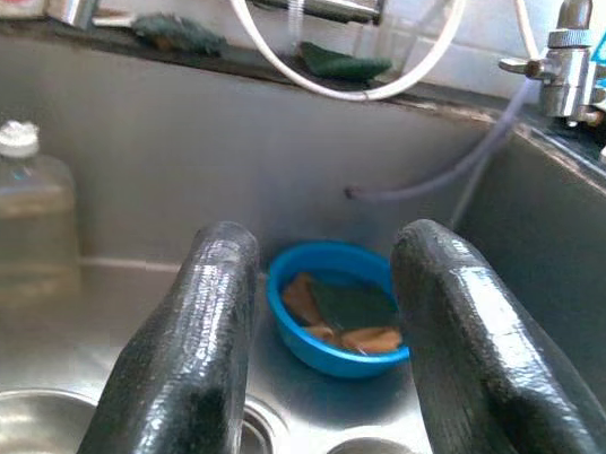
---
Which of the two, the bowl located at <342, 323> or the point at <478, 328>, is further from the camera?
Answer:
The bowl located at <342, 323>
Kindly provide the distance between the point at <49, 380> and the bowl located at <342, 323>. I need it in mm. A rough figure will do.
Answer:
257 mm
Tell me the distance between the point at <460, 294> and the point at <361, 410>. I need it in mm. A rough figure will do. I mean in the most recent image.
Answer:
358 mm
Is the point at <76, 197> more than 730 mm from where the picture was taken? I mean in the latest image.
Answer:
No
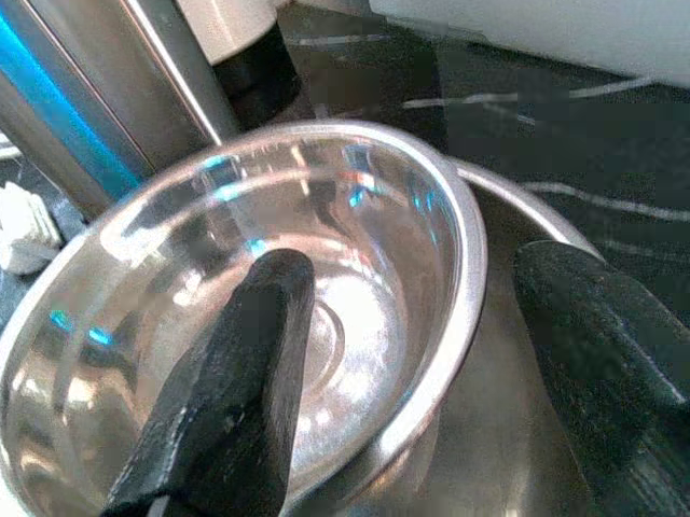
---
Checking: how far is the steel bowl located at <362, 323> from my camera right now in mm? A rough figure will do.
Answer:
147 mm
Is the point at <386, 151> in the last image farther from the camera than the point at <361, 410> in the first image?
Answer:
No
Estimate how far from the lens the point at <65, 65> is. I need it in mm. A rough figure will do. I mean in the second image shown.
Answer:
189 mm
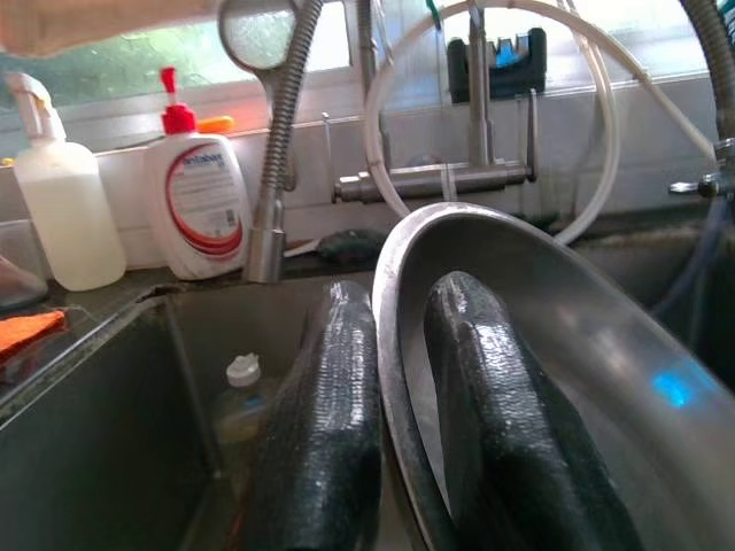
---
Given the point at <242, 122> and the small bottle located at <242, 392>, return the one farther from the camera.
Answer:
The point at <242, 122>
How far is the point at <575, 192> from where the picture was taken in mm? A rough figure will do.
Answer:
443 mm
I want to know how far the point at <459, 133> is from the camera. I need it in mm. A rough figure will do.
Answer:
442 mm
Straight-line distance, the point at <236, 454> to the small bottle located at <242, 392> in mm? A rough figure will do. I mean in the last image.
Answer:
65 mm
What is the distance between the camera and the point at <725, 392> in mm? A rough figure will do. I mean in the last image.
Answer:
187 mm
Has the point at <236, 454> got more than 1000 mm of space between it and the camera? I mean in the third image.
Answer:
No
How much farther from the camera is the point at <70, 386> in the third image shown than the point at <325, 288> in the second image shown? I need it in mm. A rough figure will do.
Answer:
155 mm
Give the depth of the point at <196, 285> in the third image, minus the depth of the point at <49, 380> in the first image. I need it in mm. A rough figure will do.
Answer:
96 mm
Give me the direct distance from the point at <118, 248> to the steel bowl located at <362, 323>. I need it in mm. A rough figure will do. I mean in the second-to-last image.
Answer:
93 mm
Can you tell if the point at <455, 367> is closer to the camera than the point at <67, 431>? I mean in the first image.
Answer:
Yes
